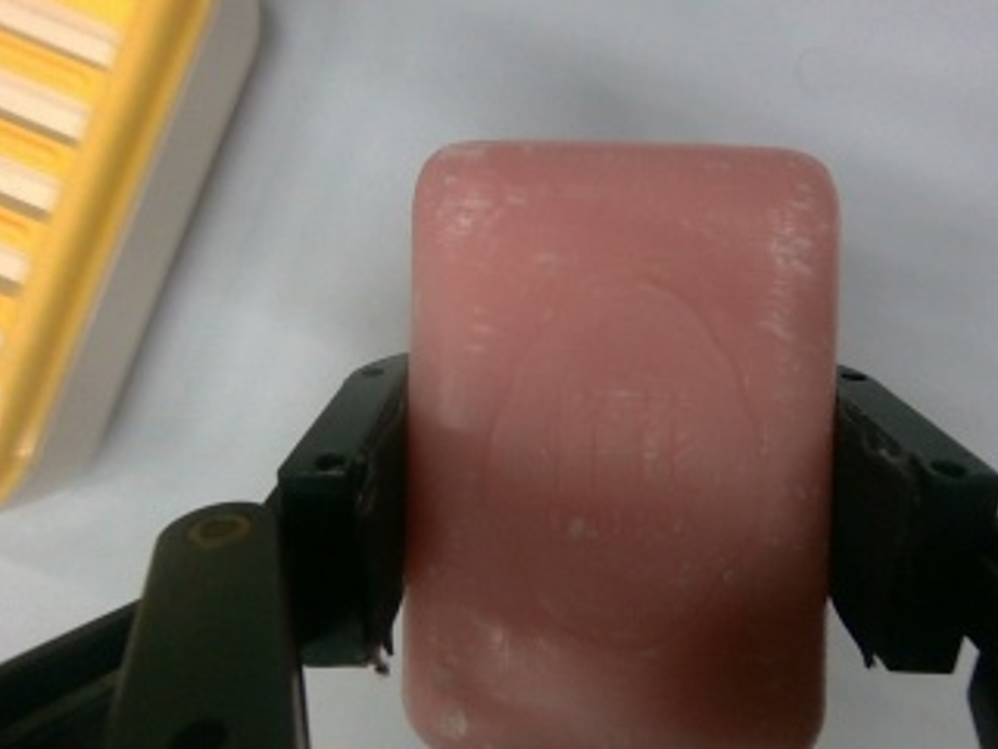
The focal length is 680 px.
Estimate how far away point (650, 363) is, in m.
0.07
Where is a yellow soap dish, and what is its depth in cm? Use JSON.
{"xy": [17, 235], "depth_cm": 14.4}
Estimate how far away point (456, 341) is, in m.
0.07
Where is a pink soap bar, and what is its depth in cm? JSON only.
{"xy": [622, 435], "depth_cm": 6.7}
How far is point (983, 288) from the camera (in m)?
0.15
